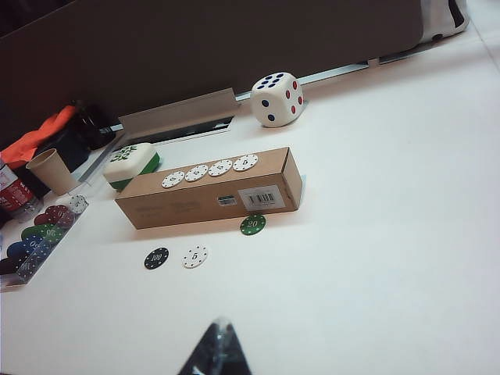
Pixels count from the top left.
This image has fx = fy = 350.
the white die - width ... 4.2 inches
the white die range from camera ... 26.5 inches
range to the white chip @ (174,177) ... 22.0 inches
